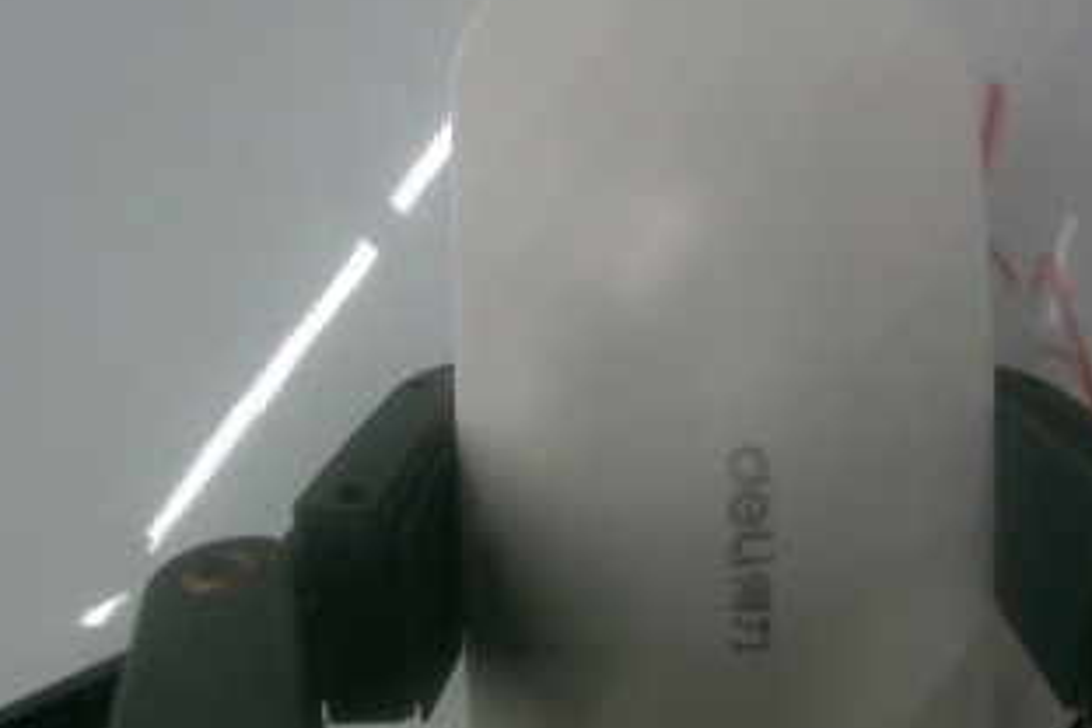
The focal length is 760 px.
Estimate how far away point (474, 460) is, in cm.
7.9
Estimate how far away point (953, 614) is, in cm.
8.2
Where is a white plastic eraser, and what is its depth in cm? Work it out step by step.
Pixel: (715, 295)
Edge pixels: (456, 374), (992, 374)
Span in pixels = 992 - 456 = 536 px
Actual span ~ 5.7 cm
Distance from the camera = focal length * actual span / span in pixels = 760 * 5.7 / 536 = 8.1 cm
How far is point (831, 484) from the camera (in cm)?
7.9
